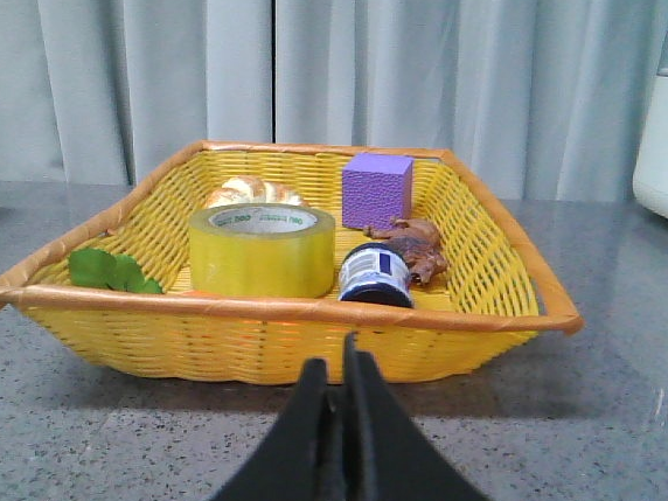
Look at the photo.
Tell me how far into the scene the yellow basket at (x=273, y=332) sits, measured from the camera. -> Approx. 27.7 centimeters
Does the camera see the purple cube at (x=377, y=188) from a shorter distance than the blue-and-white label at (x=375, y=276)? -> No
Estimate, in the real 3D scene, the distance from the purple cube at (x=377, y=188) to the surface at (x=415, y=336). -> Approx. 27.6 centimeters
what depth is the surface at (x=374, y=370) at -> Approx. 10.4 centimeters
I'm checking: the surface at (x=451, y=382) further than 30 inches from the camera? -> No
